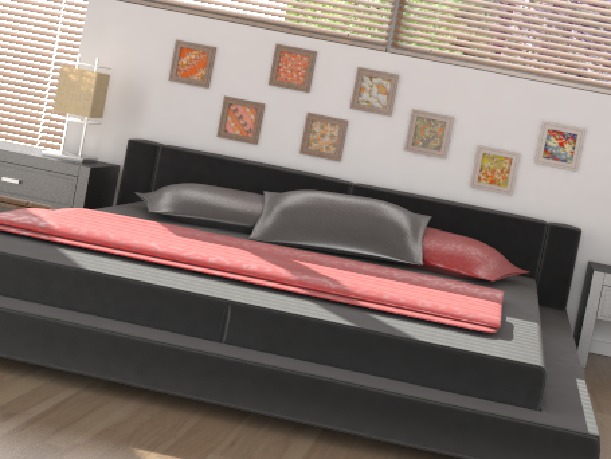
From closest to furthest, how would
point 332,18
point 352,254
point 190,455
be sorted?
point 190,455 → point 352,254 → point 332,18

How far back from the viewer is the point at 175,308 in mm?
3475

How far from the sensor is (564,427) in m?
3.17

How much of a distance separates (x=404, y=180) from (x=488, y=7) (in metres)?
1.00

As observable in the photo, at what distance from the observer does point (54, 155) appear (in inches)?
221

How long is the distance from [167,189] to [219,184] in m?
0.53

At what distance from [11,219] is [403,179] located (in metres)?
2.21

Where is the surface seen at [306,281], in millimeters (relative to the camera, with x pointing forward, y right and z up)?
(3784, 6, -162)

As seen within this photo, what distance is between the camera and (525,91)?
5.50 meters

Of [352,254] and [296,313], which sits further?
[352,254]

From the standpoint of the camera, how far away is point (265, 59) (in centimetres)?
571

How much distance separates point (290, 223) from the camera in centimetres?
489

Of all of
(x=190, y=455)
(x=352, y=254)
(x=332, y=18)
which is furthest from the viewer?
(x=332, y=18)

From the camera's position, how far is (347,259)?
4.47 metres

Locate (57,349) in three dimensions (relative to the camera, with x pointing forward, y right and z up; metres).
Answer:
(3.38, -0.68, -0.33)

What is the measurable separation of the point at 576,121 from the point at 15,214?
2685 millimetres

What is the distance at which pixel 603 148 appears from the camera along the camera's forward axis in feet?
17.9

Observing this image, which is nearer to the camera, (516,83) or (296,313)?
(296,313)

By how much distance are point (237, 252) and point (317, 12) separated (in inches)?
87.8

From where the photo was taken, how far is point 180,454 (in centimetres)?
300

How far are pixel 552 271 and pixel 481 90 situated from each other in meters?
0.91

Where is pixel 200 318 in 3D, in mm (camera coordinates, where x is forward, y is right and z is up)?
(3464, -296, -254)

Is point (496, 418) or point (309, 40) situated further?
point (309, 40)
